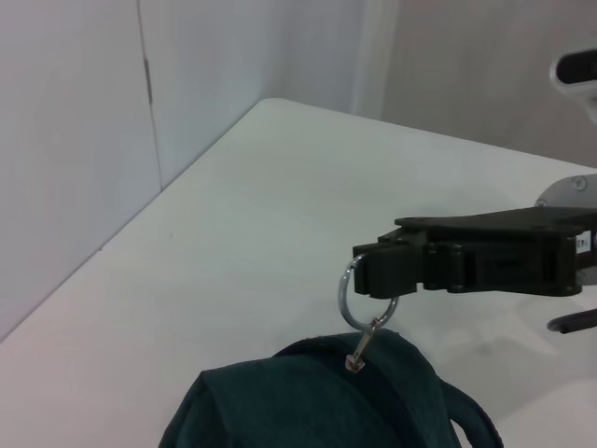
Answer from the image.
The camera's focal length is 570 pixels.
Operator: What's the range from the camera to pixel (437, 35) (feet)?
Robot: 4.4 feet
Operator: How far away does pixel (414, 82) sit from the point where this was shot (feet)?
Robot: 4.7 feet
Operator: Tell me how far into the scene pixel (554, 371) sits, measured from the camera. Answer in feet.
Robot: 1.5 feet
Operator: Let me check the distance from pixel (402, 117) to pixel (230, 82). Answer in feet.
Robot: 2.9 feet
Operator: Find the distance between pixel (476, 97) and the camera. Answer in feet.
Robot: 4.5 feet
